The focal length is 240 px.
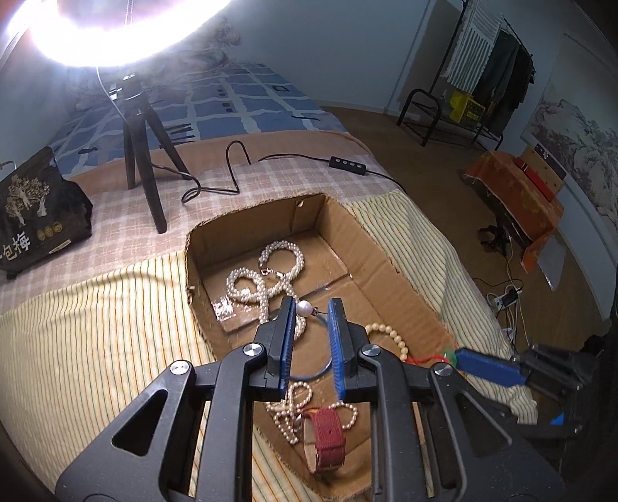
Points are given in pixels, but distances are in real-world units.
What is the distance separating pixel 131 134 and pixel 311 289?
0.279m

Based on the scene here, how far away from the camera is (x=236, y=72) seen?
0.880m

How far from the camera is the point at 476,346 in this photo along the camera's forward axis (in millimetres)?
248

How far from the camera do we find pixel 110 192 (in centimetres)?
28.4

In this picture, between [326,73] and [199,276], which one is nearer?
[199,276]

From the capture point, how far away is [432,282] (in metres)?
0.298

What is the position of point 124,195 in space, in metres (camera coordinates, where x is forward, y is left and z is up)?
(0.287, 0.292, 0.076)

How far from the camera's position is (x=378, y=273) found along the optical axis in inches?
9.53

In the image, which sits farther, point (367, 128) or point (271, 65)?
point (367, 128)

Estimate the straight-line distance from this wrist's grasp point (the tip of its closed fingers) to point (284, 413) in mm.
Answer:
117

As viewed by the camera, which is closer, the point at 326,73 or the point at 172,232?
the point at 172,232

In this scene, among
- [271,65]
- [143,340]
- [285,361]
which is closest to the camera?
[285,361]

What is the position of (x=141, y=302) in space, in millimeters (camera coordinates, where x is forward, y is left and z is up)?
(202, 180, -62)

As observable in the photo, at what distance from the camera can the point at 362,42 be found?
4.009 ft

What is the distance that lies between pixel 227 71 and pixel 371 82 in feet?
3.971

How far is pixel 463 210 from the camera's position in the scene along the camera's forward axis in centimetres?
111.1

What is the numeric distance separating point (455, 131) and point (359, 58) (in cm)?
144.0

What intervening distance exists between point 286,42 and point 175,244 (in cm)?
153.2

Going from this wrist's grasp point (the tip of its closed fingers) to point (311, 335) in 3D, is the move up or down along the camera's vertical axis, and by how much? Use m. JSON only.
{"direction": "down", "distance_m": 0.055}

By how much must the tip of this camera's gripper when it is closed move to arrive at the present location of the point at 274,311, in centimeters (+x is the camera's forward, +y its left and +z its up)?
(9.8, 3.5, -3.1)

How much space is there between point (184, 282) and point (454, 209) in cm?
126.5

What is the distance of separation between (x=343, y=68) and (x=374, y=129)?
53.7 centimetres

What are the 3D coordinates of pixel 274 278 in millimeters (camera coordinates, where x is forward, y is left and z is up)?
(249, 38, -36)

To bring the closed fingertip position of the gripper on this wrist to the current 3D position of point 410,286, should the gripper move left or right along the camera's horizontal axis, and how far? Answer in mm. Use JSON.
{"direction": "right", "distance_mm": 97}

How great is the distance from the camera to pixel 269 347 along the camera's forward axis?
83 mm

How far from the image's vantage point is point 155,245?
0.253m

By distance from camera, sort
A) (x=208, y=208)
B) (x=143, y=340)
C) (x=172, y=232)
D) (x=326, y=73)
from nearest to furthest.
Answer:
(x=143, y=340), (x=172, y=232), (x=208, y=208), (x=326, y=73)
